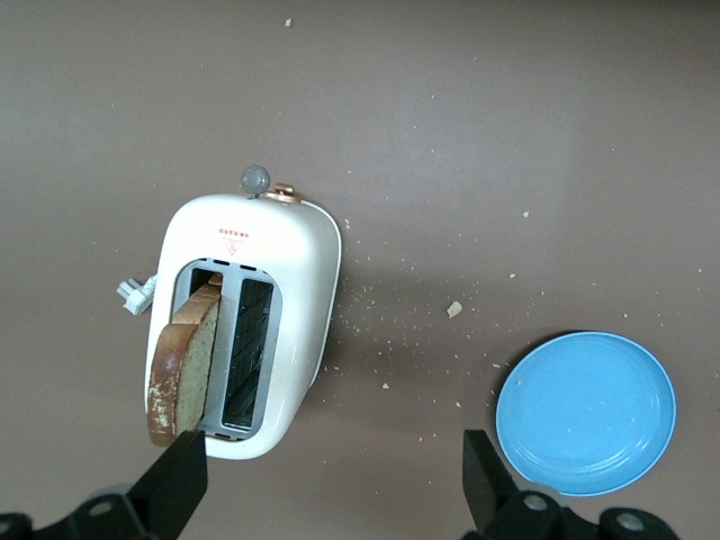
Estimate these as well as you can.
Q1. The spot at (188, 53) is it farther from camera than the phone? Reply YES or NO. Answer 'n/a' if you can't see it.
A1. n/a

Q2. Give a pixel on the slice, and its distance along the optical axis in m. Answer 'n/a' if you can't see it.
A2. (186, 360), 0.292 m

